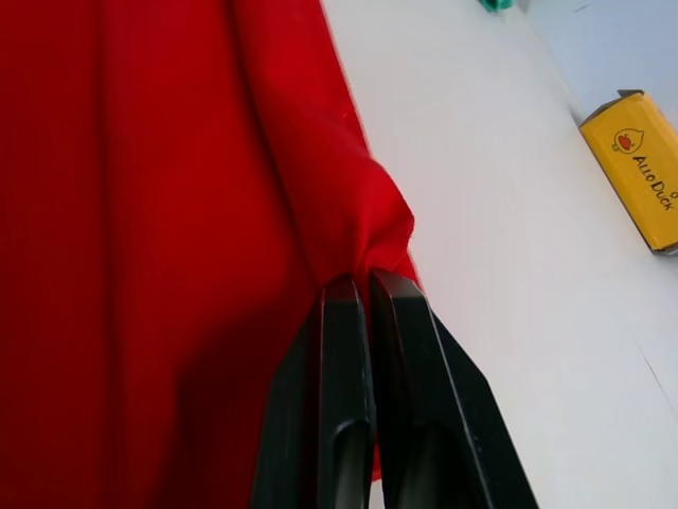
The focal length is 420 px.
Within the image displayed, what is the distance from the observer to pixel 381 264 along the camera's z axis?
0.098 meters

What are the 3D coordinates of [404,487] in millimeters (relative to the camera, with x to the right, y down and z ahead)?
(10, 35, 62)

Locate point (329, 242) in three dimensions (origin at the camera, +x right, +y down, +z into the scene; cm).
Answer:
(-0.2, -0.2, 10.4)

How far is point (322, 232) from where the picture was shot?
0.107m

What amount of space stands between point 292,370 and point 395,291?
0.023 m

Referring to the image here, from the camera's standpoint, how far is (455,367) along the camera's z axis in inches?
2.53

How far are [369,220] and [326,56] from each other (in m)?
0.087

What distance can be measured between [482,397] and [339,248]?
5.0cm

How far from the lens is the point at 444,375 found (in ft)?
0.204

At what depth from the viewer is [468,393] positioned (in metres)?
0.061

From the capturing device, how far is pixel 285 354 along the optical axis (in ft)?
0.224

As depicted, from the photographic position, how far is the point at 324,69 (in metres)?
0.151

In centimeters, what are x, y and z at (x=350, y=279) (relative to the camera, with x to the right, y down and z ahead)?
(0.2, 0.6, 8.5)

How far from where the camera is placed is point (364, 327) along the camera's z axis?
7.2cm

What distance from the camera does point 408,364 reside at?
0.063 meters

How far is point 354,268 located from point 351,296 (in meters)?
0.016
